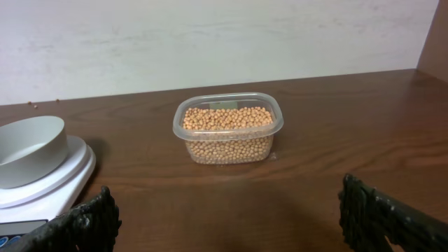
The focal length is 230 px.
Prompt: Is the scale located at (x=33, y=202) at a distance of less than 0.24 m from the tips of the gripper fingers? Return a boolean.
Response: False

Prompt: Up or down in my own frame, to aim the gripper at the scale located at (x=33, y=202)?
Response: down

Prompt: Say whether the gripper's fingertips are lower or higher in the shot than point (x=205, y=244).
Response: Higher

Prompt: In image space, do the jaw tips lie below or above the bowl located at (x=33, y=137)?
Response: Below

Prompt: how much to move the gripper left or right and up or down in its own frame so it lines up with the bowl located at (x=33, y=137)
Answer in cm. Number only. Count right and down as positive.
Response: -29.8, 9.4

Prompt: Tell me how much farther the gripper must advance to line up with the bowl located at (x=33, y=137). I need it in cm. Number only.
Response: 23.9

